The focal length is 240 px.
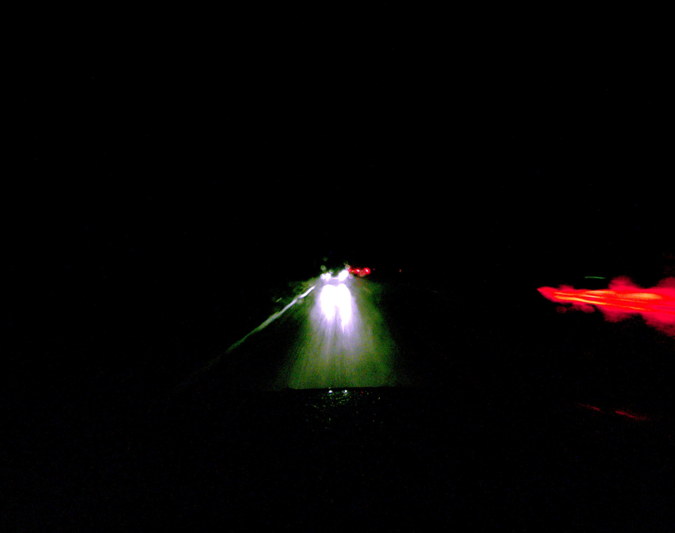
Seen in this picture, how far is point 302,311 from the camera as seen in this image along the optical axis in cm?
929

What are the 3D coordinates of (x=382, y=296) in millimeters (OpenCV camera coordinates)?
(2345, 1482, 12839)

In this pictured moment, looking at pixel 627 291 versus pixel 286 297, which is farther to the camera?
pixel 286 297

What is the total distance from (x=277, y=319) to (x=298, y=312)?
1379 mm

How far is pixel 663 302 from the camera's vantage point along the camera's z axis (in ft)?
7.80

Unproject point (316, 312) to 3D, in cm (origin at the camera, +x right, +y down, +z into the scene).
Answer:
(-83, 164, 898)

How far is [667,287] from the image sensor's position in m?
2.36

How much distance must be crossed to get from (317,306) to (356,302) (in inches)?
73.1

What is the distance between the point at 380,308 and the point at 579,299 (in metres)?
6.35

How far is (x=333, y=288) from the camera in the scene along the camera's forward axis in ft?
62.1

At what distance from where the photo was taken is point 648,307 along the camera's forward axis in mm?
2535

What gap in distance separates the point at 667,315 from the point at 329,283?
74.8 ft

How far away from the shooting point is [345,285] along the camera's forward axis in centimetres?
2099

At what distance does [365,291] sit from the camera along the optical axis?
15.5 meters

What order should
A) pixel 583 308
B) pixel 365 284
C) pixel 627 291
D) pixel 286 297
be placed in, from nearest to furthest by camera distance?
pixel 627 291 → pixel 583 308 → pixel 286 297 → pixel 365 284

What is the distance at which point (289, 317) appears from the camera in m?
8.30

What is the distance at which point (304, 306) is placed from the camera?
1044 cm

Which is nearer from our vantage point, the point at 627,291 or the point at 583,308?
the point at 627,291

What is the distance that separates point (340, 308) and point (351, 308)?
42 centimetres

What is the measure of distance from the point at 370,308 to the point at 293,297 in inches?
193

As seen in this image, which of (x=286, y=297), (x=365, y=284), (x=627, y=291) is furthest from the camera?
(x=365, y=284)

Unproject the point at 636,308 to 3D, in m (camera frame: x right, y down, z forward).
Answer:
(3.25, 0.43, 2.58)
